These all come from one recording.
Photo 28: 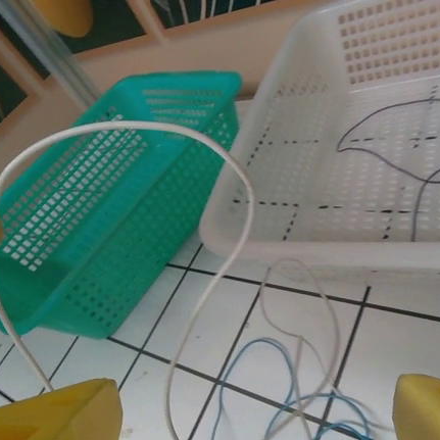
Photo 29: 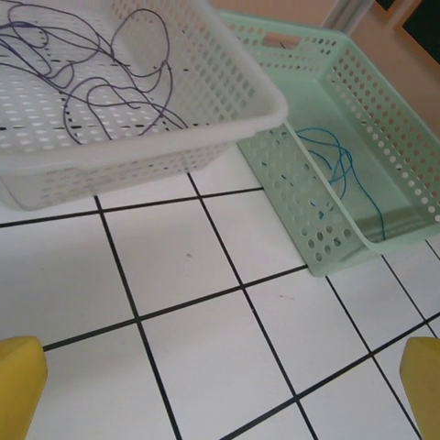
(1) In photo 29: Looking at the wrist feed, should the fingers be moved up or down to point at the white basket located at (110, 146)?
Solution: Up
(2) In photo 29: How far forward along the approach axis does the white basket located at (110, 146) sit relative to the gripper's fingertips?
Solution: 14.6 cm
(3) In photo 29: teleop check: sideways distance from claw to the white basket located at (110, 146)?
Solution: Left 6.7 cm
